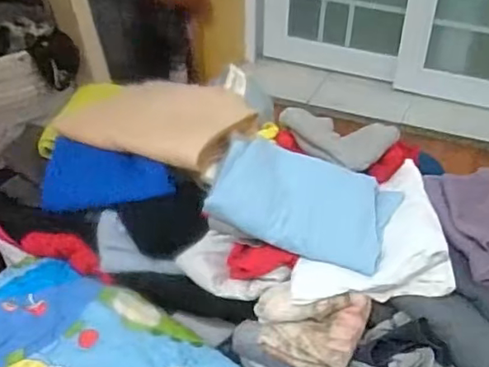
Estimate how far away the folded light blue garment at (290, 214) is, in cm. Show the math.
Edge pixels: (214, 172), (383, 234)
Actual size ≈ 22.2 cm
Size in pixels = sqrt((383 - 214)^2 + (234 - 172)^2) = 180 px
Focal length ≈ 580 px
Distance from the camera = focal length * actual size / size in pixels = 580 * 22.2 / 180 = 71.5 cm
